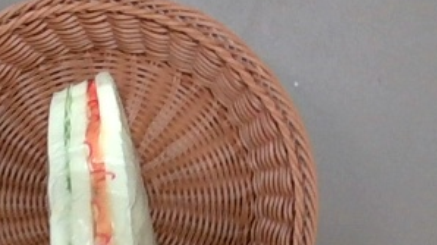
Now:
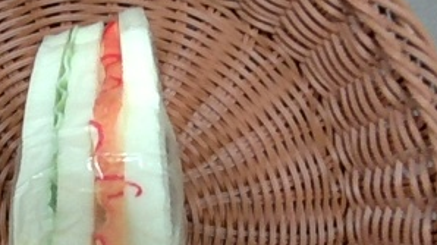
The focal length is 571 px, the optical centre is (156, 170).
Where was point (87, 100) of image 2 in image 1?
[81, 129]
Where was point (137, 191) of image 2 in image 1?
[112, 176]
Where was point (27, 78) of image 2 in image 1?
[45, 119]
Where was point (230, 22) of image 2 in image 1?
[164, 69]
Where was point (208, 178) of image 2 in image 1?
[161, 165]
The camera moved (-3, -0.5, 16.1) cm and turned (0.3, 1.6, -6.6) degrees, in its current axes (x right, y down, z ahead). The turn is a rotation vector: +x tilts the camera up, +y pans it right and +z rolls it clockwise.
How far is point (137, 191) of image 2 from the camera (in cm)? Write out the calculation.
In image 1: (112, 176)
Lens distortion: small
Corrected for the turn = (112, 176) rotated by (-0.3, -1.6, 6.6) degrees = (95, 173)
Disparity in x = 95 - 137 = -42 px
Pixels from centre = 95 - 156 = -61 px
Depth = (focal length * move right - pixels from centre * move ahead) / disparity = (571 * (-3) - (-61) * 16.1) / (-42) = (-1713 - (-982.1)) / (-42) = -730.9 / (-42) = 17.4 cm
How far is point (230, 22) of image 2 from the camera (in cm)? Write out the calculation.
In image 1: (164, 69)
Lens distortion: small
Corrected for the turn = (164, 69) rotated by (-0.3, -1.6, 6.6) degrees = (159, 73)
Disparity in x = 159 - 230 = -71 px
Pixels from centre = 159 - 156 = 3 px
Depth = (focal length * move right - pixels from centre * move ahead) / disparity = (571 * (-3) - 3 * 16.1) / (-71) = (-1713 - 48.3) / (-71) = -1761.3 / (-71) = 24.8 cm
